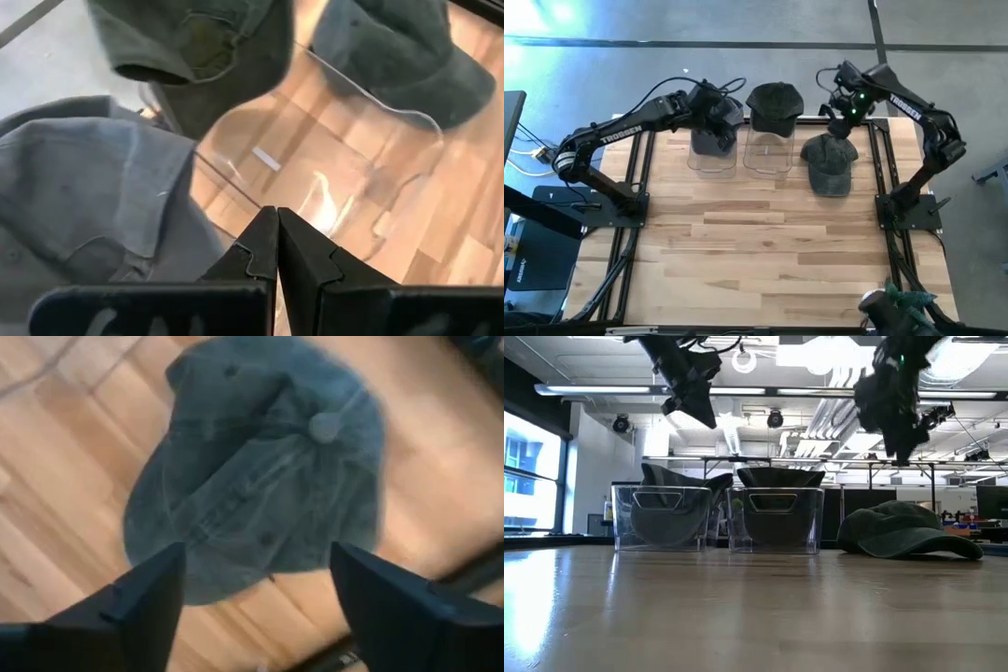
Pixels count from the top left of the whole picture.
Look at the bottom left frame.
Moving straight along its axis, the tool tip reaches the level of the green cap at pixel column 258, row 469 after 8.2 centimetres.
